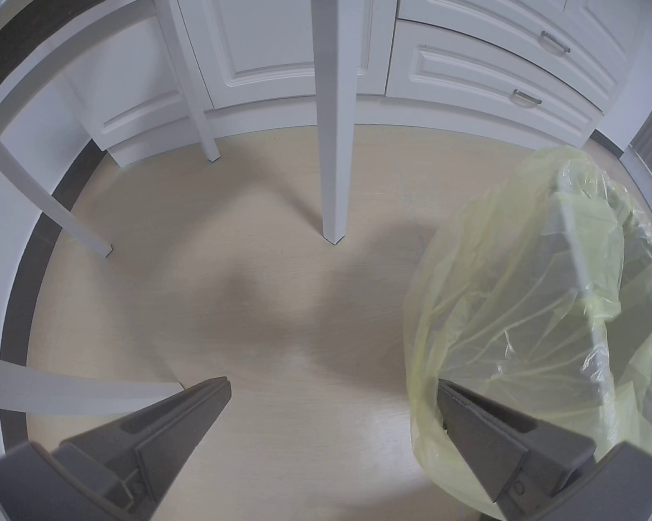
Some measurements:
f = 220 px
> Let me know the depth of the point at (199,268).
32.4 cm
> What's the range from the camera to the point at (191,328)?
27.8 cm
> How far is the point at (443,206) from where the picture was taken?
38.0 cm
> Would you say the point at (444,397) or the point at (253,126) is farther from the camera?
the point at (253,126)
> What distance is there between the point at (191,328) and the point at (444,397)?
32.5 cm
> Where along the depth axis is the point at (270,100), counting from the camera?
44.0 cm
